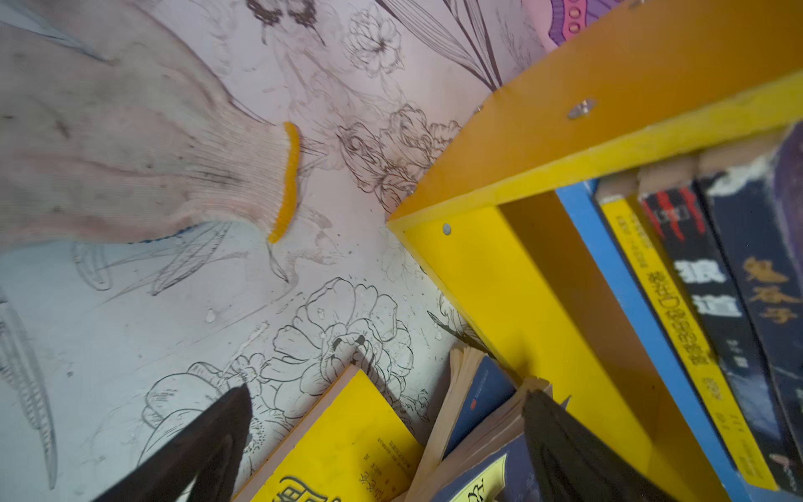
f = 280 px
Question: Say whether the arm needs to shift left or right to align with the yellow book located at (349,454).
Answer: Left for the yellow book located at (349,454).

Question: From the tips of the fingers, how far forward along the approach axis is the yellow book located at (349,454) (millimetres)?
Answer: Something like 43 millimetres.

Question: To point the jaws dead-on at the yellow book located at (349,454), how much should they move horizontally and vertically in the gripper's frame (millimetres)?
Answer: It's 25 millimetres to the left and 107 millimetres down in the gripper's frame.

